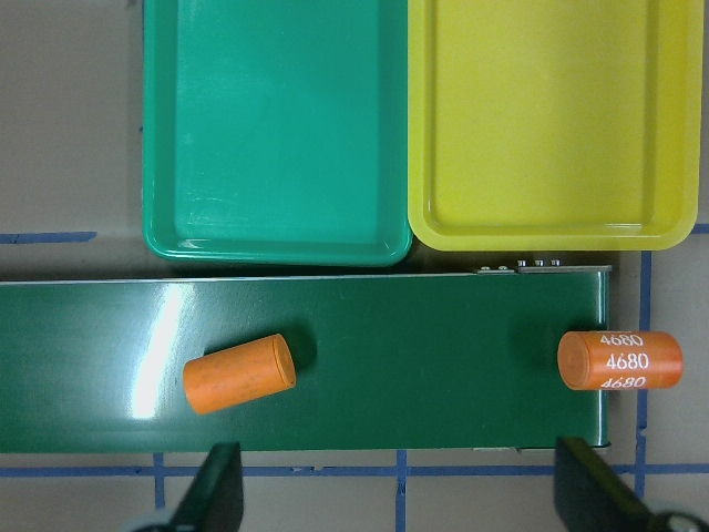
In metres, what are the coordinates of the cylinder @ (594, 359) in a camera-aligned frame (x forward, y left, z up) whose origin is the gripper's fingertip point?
(0.249, -0.176, -0.017)
